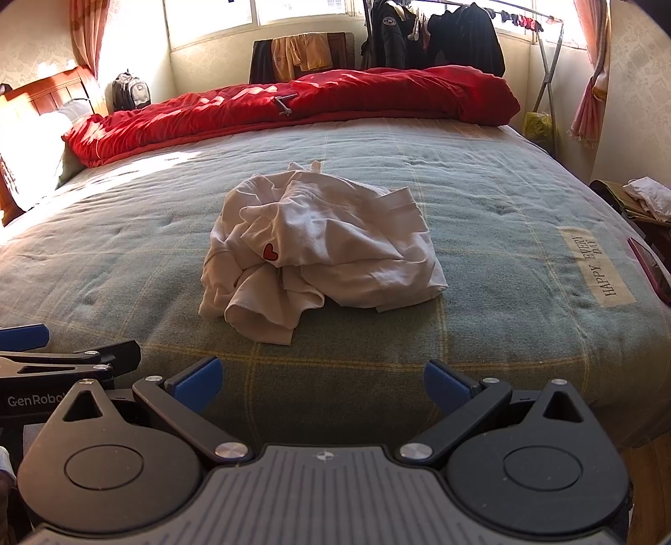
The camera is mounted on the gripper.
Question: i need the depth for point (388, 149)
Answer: approx. 58.7 cm

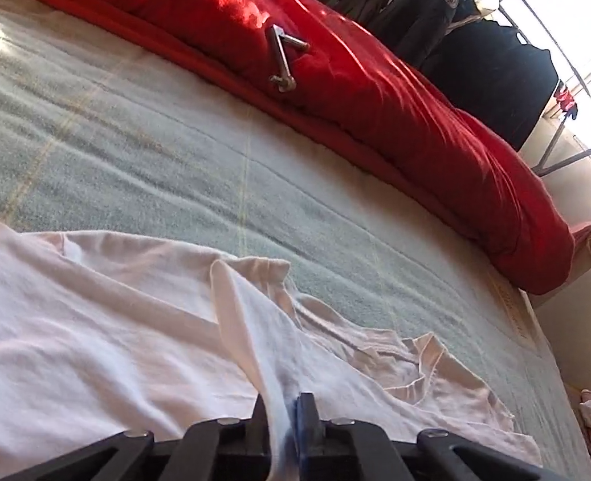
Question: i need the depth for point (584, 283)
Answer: approx. 163.3 cm

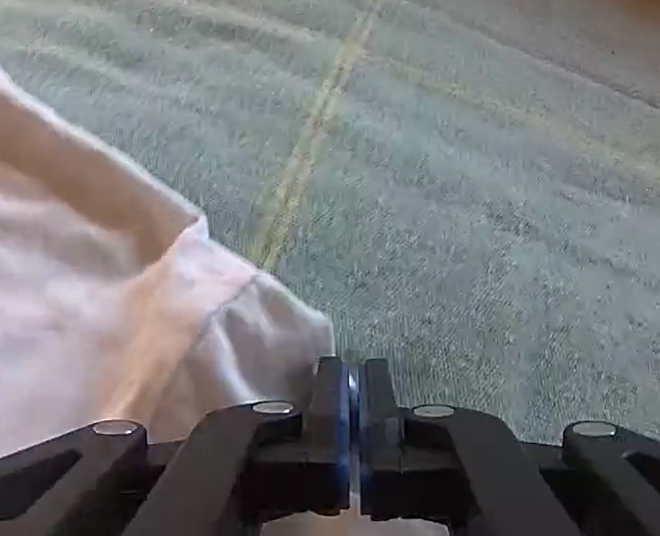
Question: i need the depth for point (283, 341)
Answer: approx. 16.9 cm

